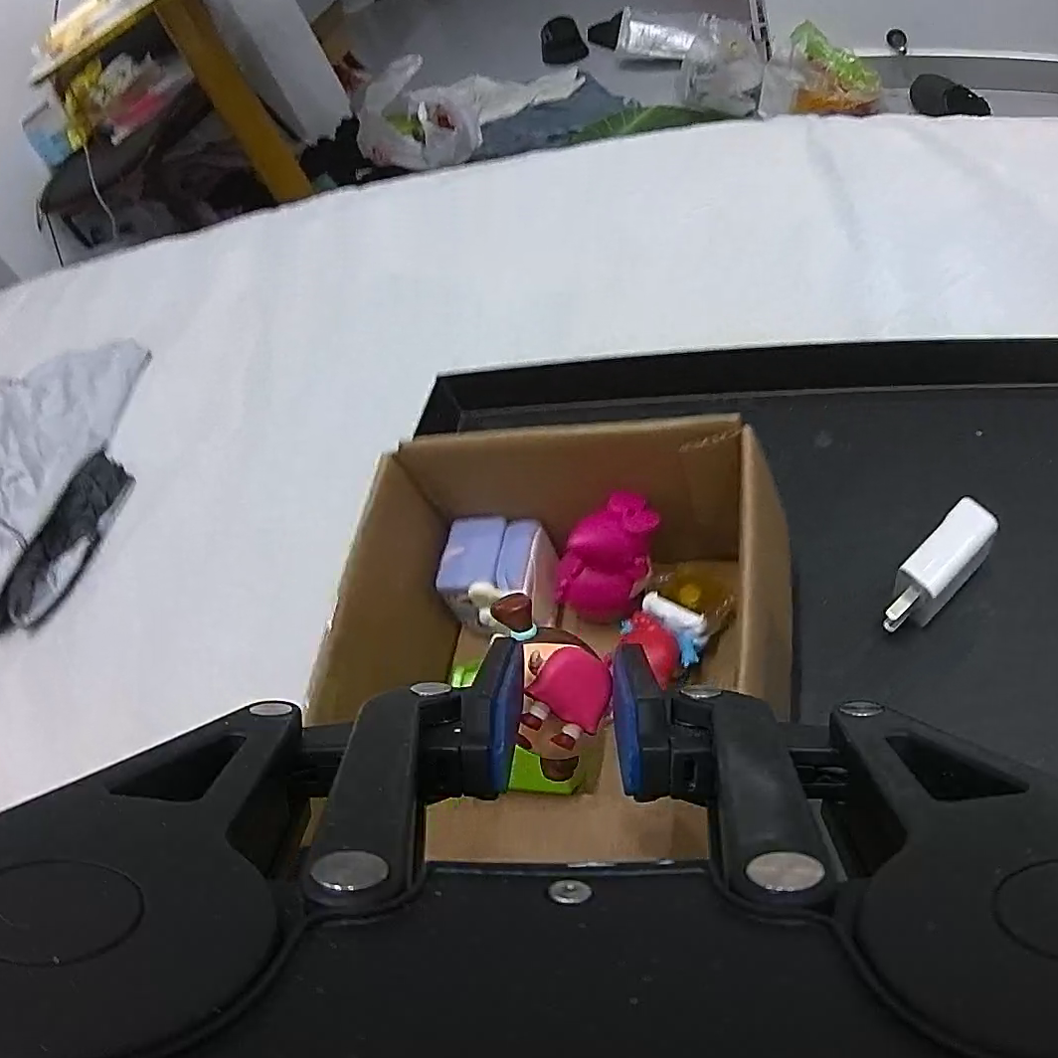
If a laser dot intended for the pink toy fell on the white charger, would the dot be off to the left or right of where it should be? Right
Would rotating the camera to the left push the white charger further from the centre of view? Yes
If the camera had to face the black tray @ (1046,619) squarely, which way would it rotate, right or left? Right
